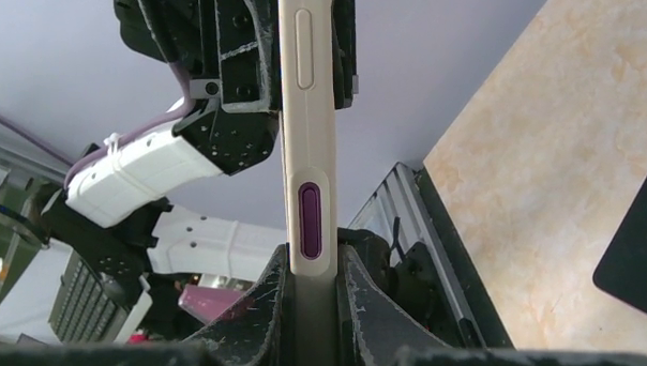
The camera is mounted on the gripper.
the spot at (477, 50) compared to the spot at (28, 305), nearer ... spot at (477, 50)
more remote of the spot at (328, 107) and the spot at (44, 147) ... spot at (44, 147)
camera-to-case near (305, 90) distance (metres) ... 0.108
